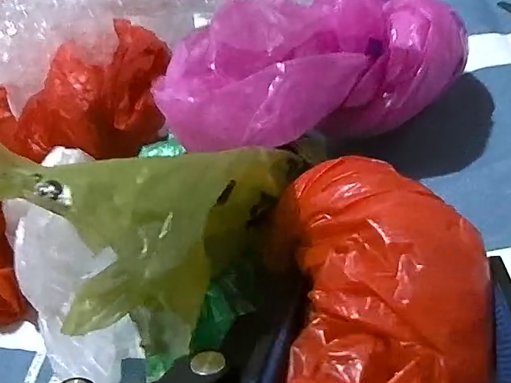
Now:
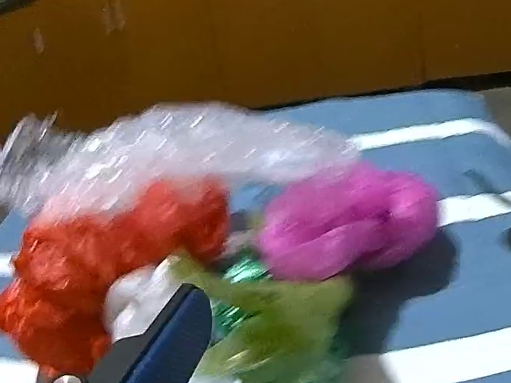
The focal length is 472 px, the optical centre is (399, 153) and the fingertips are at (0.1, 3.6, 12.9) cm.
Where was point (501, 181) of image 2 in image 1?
out of view
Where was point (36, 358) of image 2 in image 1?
out of view
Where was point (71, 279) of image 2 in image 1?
out of view
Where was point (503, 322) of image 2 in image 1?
out of view
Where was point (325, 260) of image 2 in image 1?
[268, 113]
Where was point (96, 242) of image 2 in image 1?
out of view
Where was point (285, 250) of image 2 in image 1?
[197, 98]
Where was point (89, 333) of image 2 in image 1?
out of view
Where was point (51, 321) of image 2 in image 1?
out of view
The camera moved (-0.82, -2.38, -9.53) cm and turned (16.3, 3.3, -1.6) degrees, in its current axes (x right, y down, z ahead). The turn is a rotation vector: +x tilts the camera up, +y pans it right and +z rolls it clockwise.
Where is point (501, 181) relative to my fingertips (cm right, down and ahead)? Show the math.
Match in image 1: out of view, so can't triangulate
Estimated depth ~ 36.6 cm
Right of the camera ~ 8.1 cm
Down from the camera ~ 2.3 cm
Offset = (right, down, depth) - fingertips = (8.1, 2.3, 36.6) - (0.1, 3.6, 12.9) = (8.0, -1.3, 23.7) cm
Between the fingers? no
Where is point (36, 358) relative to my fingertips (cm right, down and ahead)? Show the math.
Match in image 1: out of view, so can't triangulate
Estimated depth ~ 19.8 cm
Right of the camera ~ -21.7 cm
Down from the camera ~ 12.3 cm
Offset = (right, down, depth) - fingertips = (-21.7, 12.3, 19.8) - (0.1, 3.6, 12.9) = (-21.8, 8.7, 6.9) cm
Between the fingers? no
